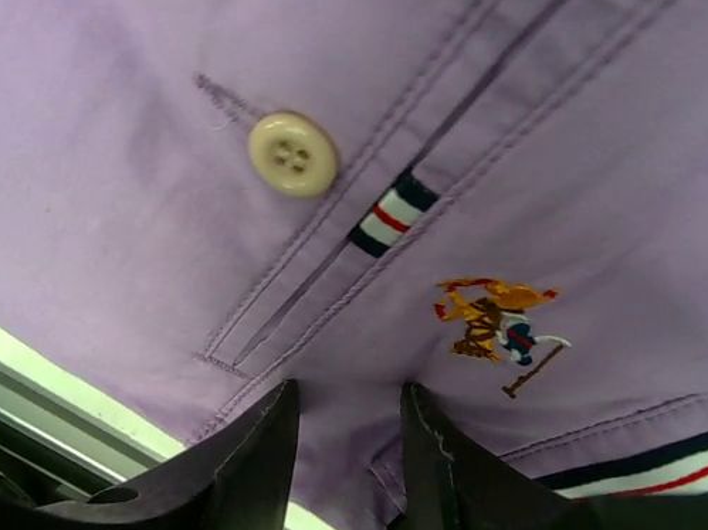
Switching this landscape shot to portrait by rotating it 90 degrees to the left, is the button at (292,155) below or above the embroidered logo?

below

Where would you grab the embroidered logo, its left or right side, to pull it in toward the middle of the image?

left

Of two statements, 'the waist fabric at (558,156) is left of the centre' and 'the waist fabric at (558,156) is right of the centre', which is true, the first or the second?

the second

